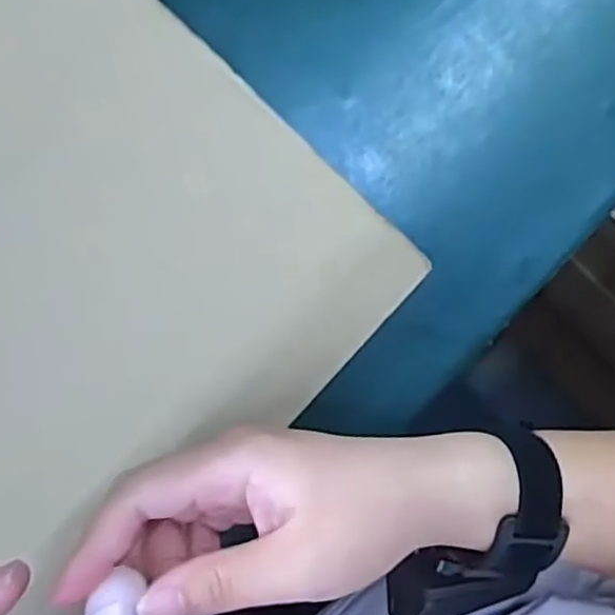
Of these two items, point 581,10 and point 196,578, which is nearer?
point 196,578

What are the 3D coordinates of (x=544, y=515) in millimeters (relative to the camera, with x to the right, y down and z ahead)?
(97, 85, 283)

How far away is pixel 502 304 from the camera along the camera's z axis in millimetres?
385

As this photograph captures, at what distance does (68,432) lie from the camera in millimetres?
418

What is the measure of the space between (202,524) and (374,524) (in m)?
0.089

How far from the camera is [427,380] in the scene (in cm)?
38.2

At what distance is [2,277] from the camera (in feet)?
1.305

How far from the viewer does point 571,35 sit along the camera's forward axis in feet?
1.295

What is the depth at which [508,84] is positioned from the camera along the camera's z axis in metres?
0.388

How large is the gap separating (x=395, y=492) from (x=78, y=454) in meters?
0.226

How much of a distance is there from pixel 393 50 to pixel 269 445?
0.760 feet

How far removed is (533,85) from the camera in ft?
1.274

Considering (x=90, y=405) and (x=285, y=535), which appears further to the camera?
(x=90, y=405)

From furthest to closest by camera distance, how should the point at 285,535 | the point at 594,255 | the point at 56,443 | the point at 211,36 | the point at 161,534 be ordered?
the point at 594,255, the point at 56,443, the point at 211,36, the point at 161,534, the point at 285,535

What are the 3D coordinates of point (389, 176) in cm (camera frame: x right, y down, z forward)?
(4.4, -6.9, 38.7)

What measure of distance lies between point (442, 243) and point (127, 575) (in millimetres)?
227

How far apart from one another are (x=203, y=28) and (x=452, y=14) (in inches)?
5.13

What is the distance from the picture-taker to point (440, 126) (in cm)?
38.8

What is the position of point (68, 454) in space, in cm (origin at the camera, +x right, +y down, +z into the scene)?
(-13.2, 8.3, 42.1)

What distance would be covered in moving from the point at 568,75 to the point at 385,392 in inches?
7.84

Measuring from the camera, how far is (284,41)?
0.378 meters

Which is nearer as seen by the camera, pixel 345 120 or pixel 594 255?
pixel 345 120

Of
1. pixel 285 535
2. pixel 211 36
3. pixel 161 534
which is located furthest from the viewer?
pixel 211 36
